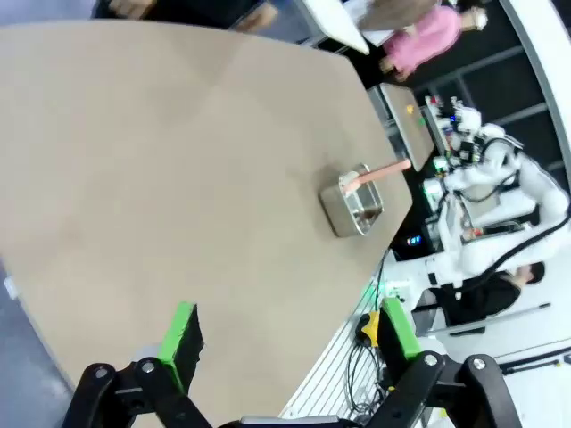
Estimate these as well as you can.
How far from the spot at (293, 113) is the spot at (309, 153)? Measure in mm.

92 millimeters

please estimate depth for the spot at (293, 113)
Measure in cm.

65.0 centimeters

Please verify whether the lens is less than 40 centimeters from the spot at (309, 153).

no

